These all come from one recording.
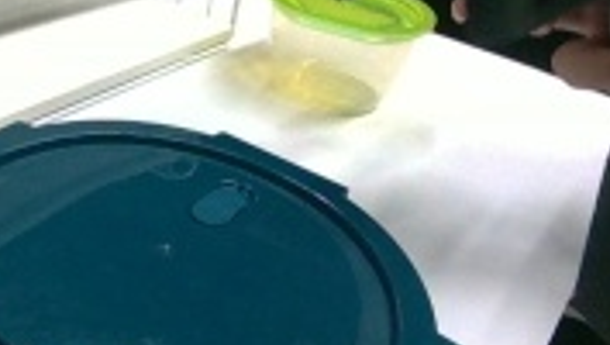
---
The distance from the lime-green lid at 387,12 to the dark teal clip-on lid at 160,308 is 33 centimetres.
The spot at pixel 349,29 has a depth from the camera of 43 centimetres.
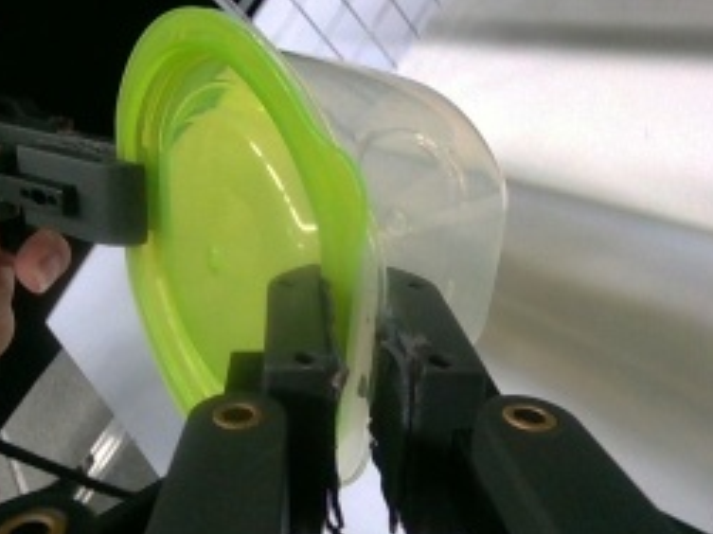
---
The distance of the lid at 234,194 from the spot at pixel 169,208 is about 4 centimetres.
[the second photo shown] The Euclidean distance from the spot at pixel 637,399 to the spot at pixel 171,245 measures 19 centimetres.
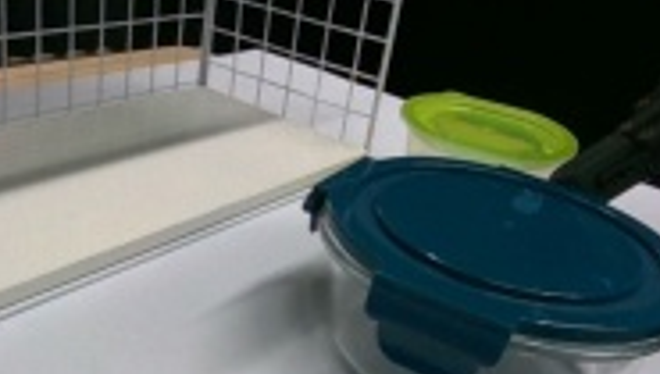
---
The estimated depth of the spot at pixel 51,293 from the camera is 33 centimetres.
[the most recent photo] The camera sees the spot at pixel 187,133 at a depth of 50 centimetres.
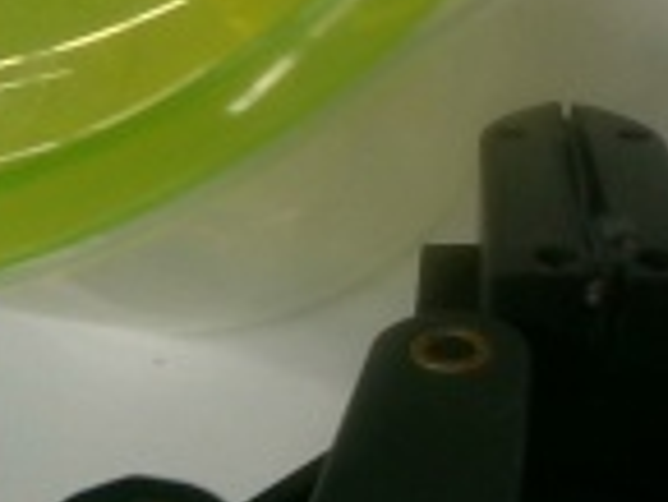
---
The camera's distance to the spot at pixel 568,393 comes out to 8 centimetres.
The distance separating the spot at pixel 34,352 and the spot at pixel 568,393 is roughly 9 centimetres.
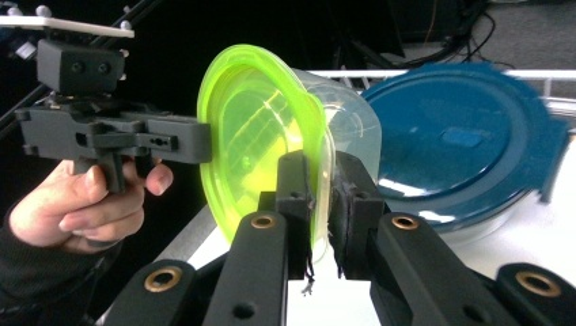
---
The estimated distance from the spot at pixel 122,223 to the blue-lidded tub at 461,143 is 26 centimetres.
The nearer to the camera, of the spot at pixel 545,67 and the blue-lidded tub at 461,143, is the blue-lidded tub at 461,143.
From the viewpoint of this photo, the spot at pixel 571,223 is 34 centimetres away.
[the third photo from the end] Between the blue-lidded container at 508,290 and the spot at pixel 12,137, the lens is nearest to the blue-lidded container at 508,290.
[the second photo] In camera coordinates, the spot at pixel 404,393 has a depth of 8 centimetres.
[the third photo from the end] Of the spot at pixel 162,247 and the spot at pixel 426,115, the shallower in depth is the spot at pixel 162,247.
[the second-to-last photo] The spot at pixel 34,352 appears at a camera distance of 14 centimetres.
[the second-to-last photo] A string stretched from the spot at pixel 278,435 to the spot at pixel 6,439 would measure 4 centimetres.
